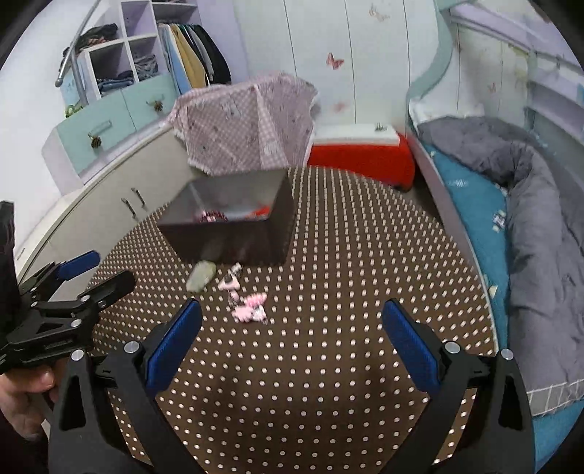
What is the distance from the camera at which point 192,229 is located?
21.8 centimetres

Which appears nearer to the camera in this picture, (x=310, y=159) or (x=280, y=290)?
(x=280, y=290)

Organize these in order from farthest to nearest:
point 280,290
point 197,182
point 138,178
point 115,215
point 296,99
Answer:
point 296,99
point 138,178
point 115,215
point 197,182
point 280,290

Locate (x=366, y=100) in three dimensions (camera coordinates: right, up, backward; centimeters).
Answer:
(52.5, 96.1, -130.1)

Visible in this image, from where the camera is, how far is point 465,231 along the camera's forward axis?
0.588m

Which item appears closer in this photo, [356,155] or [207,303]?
[207,303]

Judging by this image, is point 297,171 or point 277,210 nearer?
point 277,210

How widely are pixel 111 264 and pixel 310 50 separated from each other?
63.24 inches

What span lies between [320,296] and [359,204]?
14.3cm

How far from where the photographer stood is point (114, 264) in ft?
0.958

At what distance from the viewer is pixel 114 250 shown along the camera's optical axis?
0.322 m

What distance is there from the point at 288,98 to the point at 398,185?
89.0 cm

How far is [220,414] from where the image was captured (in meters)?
0.134

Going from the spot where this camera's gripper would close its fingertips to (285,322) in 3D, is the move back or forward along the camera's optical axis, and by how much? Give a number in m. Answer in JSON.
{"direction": "forward", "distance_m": 0.062}

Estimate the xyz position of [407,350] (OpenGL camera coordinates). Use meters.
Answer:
(0.049, -0.048, -0.078)

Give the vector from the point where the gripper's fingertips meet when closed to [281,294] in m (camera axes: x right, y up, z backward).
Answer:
(-0.011, -0.019, -0.084)

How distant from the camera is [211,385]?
154mm

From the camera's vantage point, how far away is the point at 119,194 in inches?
26.76

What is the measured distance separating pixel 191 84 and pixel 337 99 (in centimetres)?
97.4

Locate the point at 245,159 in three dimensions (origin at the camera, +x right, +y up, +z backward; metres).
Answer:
(-0.215, 0.373, -1.014)

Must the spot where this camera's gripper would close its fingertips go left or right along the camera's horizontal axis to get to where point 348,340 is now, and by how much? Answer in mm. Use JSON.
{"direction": "right", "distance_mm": 46}

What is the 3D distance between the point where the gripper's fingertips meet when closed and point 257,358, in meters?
0.083

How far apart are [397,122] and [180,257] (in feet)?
5.438

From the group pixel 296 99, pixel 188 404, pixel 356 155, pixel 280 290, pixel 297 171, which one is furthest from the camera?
pixel 356 155

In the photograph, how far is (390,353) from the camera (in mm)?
152

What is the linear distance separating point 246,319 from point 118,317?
188 millimetres

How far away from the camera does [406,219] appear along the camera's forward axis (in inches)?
10.08
